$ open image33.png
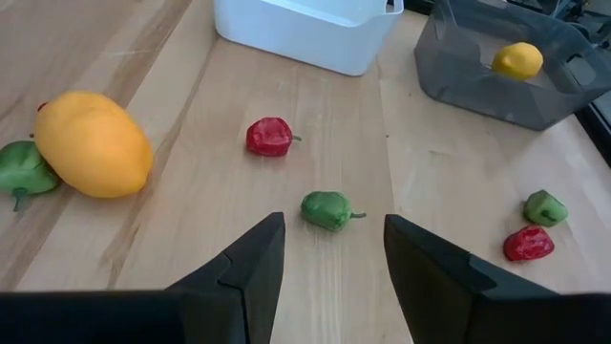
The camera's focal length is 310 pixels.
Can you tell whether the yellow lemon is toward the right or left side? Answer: Right.
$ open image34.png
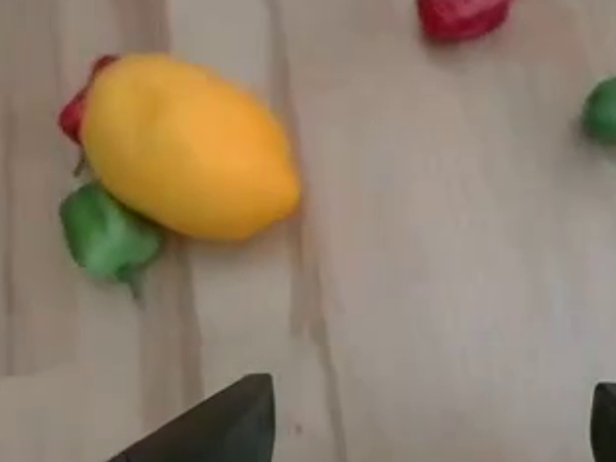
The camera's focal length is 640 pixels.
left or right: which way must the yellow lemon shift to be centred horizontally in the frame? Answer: Right.
